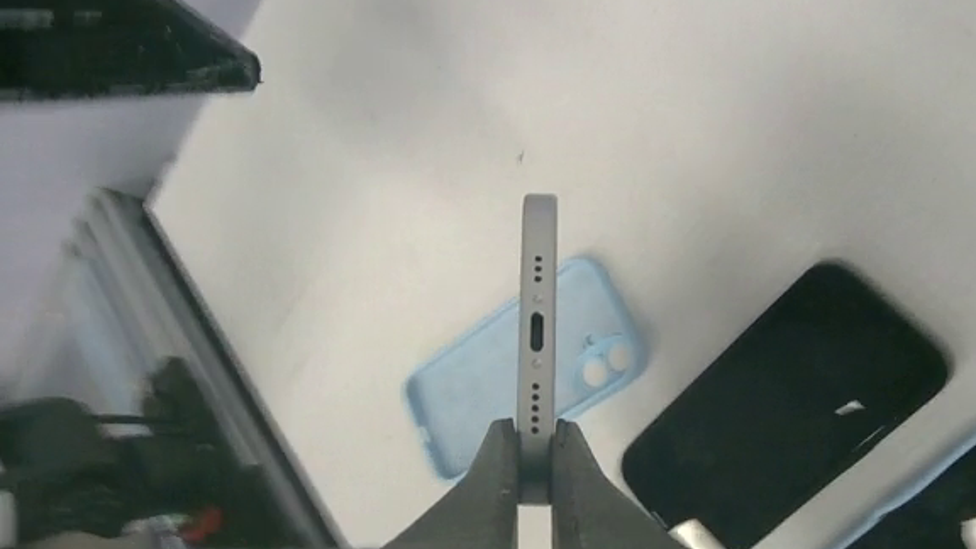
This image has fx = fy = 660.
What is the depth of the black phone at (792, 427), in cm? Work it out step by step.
Physical size ≈ 7.4 cm
Edge pixels: (722, 354), (837, 474)
Size in the image = sqrt((837 - 722)^2 + (474 - 354)^2) = 166 px
Distance = focal length * physical size / size in the image = 660 * 7.4 / 166 = 29.4 cm
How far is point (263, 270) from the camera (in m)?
0.515
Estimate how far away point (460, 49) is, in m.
0.420
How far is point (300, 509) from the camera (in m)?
0.480
